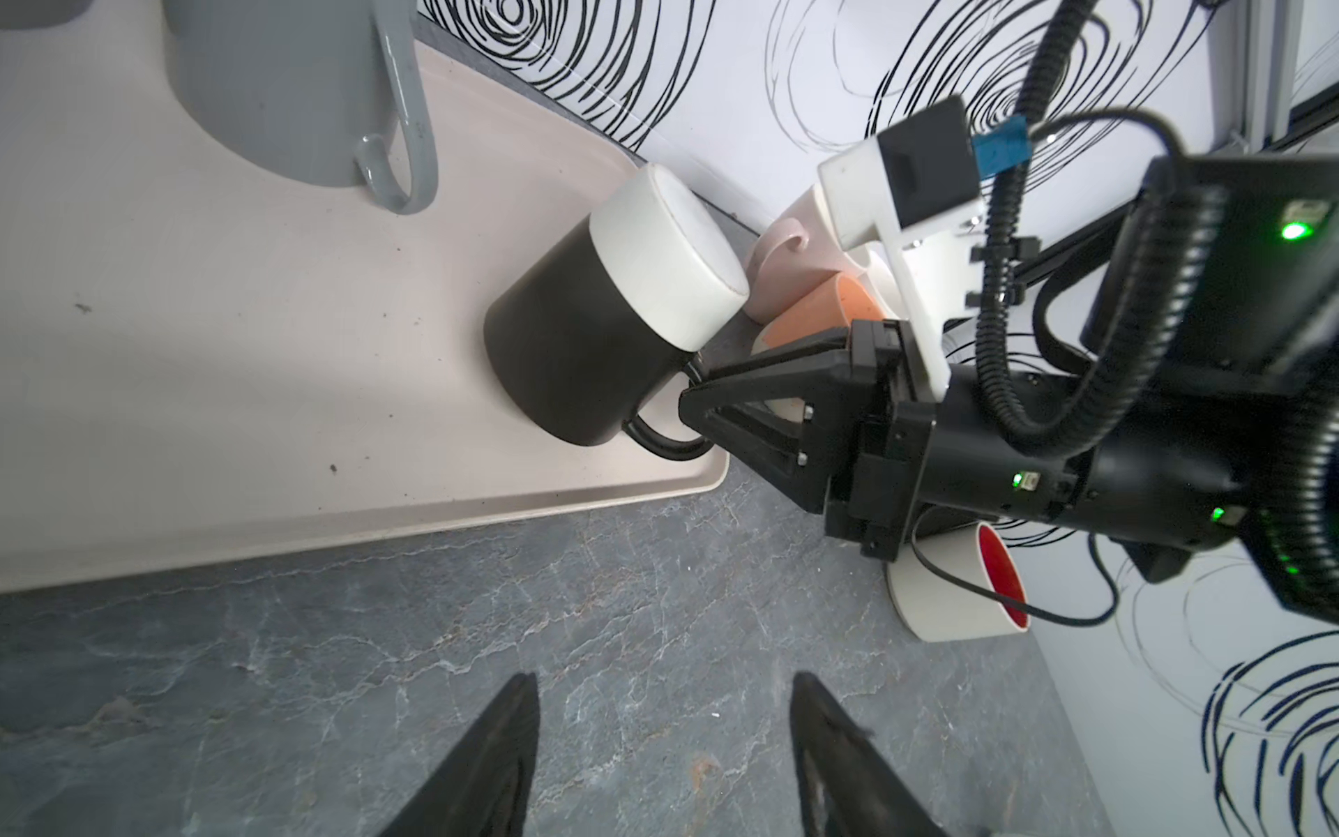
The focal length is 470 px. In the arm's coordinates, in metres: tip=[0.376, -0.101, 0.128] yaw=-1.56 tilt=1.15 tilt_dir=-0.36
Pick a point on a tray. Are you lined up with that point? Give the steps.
Tray: pixel (253, 396)
Going straight down, the gripper lands at: (450, 716)
Error right in the image ~ -0.093 m
Error up in the image ~ 0.092 m
Image right, in the arm's axes = (cos(yaw), sin(yaw)) = (cos(-1.56), sin(-1.56)) = (0.011, -1.000)
Image up, in the arm's axes = (-sin(yaw), cos(yaw)) = (1.000, 0.011)
Move = error right * image right + error up * image up = -0.093 * (0.011, -1.000) + 0.092 * (1.000, 0.011) = (0.091, 0.094) m
Goal = tip + move = (0.376, -0.101) + (0.091, 0.094) = (0.467, -0.007) m
Length of the move = sqrt(0.091**2 + 0.094**2) = 0.131 m
Lined up (within 0.02 m)? 0.131 >= 0.02, so no
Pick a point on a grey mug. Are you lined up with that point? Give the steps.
Grey mug: pixel (295, 77)
Going straight down, the gripper lands at: (450, 716)
Error right in the image ~ -0.121 m
Error up in the image ~ 0.195 m
Image right, in the arm's axes = (cos(yaw), sin(yaw)) = (cos(-1.56), sin(-1.56)) = (0.011, -1.000)
Image up, in the arm's axes = (-sin(yaw), cos(yaw)) = (1.000, 0.011)
Move = error right * image right + error up * image up = -0.121 * (0.011, -1.000) + 0.195 * (1.000, 0.011) = (0.194, 0.123) m
Goal = tip + move = (0.376, -0.101) + (0.194, 0.123) = (0.570, 0.022) m
Length of the move = sqrt(0.194**2 + 0.123**2) = 0.230 m
Lined up (within 0.02 m)? 0.230 >= 0.02, so no
